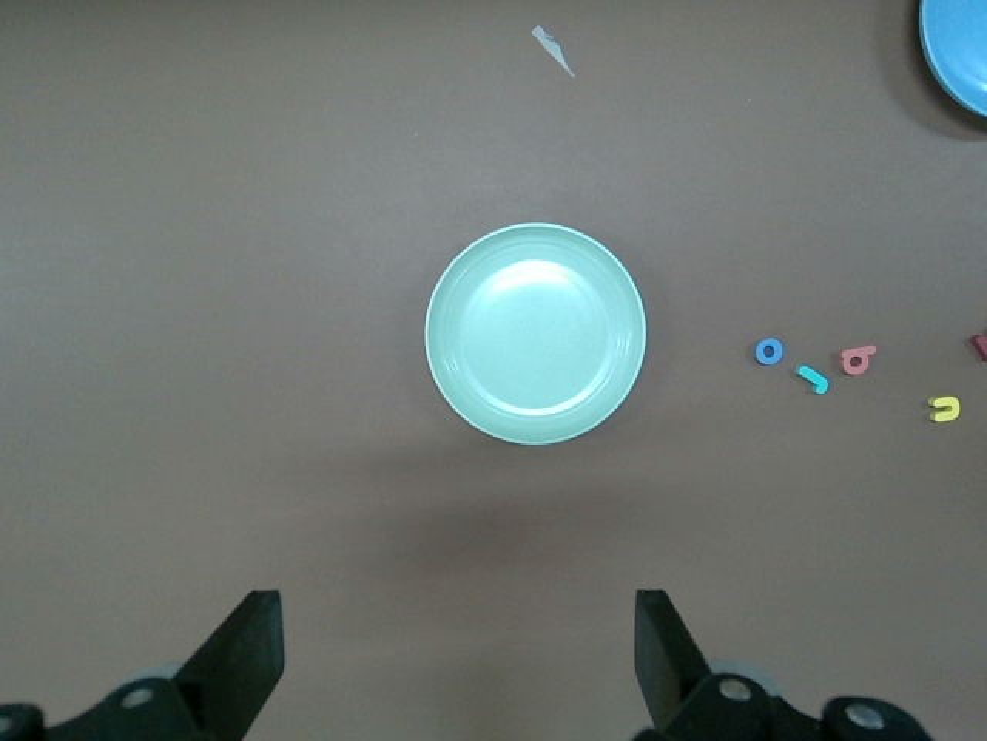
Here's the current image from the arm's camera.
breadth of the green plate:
0.197 m
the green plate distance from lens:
0.556 m
